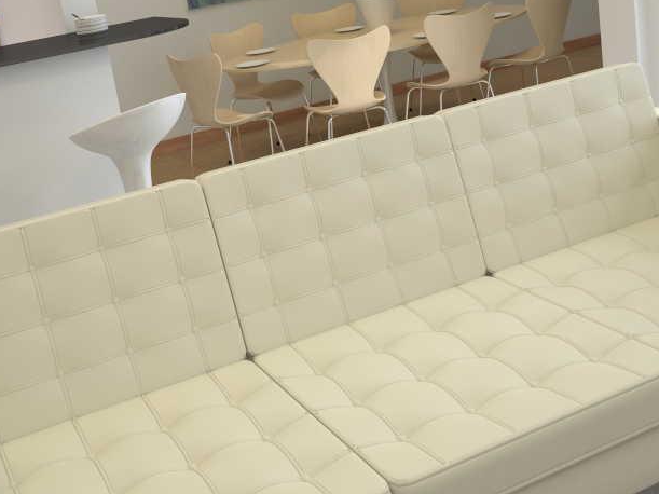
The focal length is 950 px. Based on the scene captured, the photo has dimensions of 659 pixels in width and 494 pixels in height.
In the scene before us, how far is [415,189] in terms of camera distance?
2.79 meters

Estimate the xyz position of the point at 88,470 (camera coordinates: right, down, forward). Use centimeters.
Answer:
(-53, 50, 214)

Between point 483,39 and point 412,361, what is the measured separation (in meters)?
3.66

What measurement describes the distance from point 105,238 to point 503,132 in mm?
1256

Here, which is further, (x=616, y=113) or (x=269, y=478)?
(x=616, y=113)

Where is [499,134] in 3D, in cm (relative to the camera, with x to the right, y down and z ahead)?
(52, -34, 292)

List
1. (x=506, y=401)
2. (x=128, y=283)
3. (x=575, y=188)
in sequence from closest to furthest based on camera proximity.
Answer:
1. (x=506, y=401)
2. (x=128, y=283)
3. (x=575, y=188)

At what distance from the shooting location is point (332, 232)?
106 inches

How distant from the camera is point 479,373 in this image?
2334mm

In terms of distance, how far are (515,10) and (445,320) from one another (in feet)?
14.3

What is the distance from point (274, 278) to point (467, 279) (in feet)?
1.98

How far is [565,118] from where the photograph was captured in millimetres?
3028

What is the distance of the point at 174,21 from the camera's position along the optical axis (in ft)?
13.1

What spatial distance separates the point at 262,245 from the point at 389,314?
1.35 ft

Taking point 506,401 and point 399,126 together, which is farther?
point 399,126

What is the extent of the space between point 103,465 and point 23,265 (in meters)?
0.53

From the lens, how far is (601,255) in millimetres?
2925

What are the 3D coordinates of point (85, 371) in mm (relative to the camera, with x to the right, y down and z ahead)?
(-608, 310, 2381)

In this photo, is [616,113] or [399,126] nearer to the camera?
[399,126]

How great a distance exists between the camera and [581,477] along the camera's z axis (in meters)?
2.20

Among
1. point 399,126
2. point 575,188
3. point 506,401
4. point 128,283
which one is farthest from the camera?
point 575,188

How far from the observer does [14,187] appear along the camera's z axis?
367 cm

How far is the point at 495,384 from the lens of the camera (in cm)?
228
